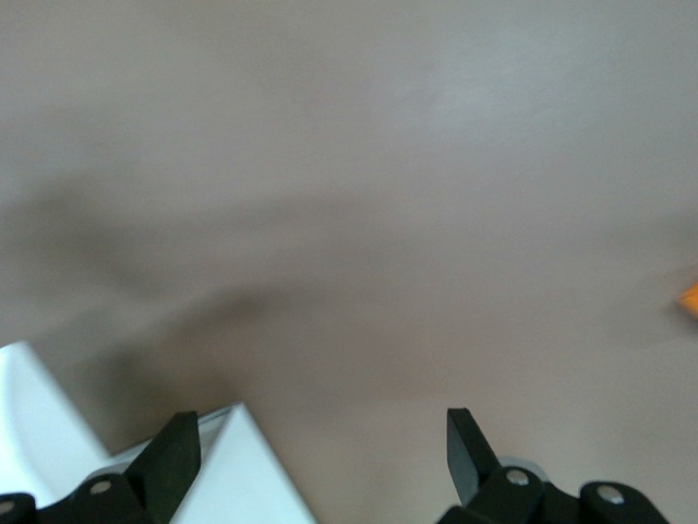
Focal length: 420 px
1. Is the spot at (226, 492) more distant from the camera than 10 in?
yes
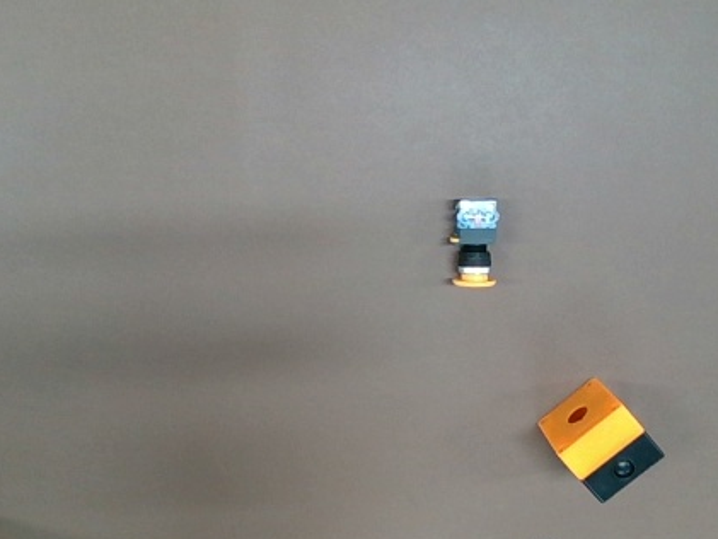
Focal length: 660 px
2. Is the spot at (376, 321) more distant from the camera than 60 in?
no
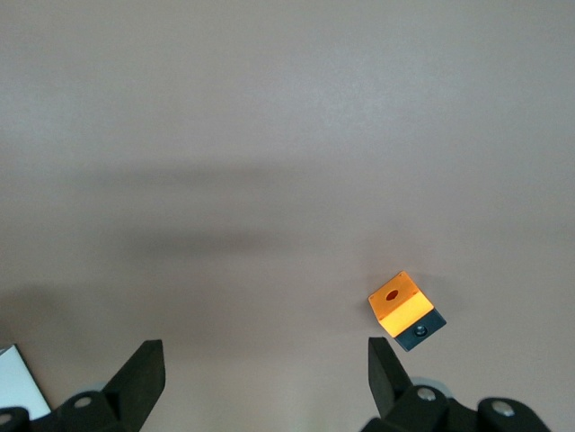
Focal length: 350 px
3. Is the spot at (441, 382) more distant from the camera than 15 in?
yes
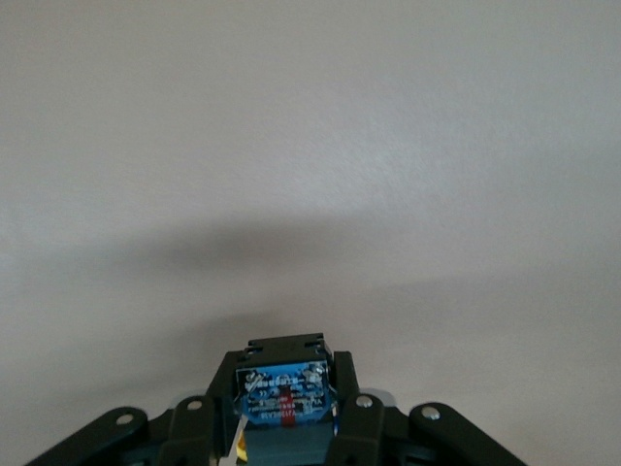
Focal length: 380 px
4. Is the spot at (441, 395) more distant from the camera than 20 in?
no
